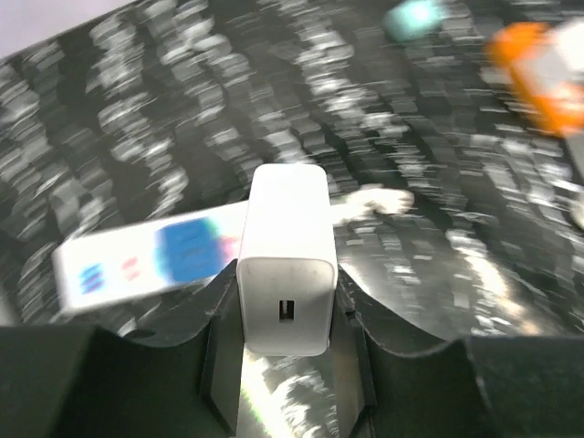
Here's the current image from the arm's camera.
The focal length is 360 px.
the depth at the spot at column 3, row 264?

Roughly 422 mm.

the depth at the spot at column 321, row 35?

Roughly 503 mm.

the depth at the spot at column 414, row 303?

Roughly 447 mm.

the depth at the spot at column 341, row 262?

Roughly 450 mm.

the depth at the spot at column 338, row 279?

Roughly 117 mm.

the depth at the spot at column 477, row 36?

Roughly 519 mm.

